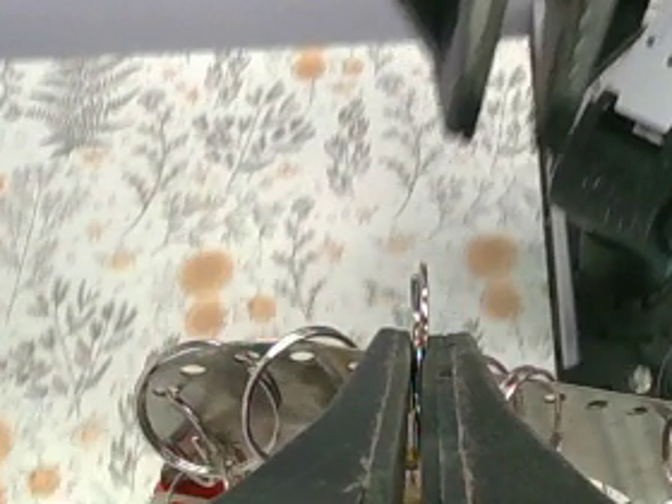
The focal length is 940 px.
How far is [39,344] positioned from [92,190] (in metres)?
0.142

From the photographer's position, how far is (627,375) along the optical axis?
568 mm

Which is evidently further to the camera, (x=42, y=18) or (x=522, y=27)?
(x=42, y=18)

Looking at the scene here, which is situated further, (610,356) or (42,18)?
(42,18)

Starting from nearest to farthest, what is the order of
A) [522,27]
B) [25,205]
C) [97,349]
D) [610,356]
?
[610,356], [97,349], [25,205], [522,27]

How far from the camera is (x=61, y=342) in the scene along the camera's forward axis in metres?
0.662

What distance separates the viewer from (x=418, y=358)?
12.7cm

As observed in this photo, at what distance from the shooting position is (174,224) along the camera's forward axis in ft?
2.350

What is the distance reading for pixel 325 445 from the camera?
0.311 ft

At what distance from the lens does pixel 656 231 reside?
50.7cm

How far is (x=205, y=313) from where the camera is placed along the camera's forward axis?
65.9 centimetres

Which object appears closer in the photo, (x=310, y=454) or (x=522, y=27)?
(x=310, y=454)

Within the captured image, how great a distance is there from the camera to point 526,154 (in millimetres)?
709

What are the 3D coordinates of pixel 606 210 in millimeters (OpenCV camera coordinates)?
(152, -24, 513)

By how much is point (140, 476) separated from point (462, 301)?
0.767ft

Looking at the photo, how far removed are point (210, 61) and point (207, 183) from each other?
0.149 metres

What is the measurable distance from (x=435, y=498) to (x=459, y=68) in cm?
8.7

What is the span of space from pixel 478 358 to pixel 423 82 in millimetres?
672

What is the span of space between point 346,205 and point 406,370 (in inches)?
22.99

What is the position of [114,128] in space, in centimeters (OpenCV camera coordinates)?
(-18.1, -10.3, 79.3)

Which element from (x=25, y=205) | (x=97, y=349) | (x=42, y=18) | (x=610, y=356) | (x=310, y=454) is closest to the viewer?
(x=310, y=454)

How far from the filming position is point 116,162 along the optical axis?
76.7 cm

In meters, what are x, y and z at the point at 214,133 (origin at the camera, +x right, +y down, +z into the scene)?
(-0.097, -0.097, 0.772)
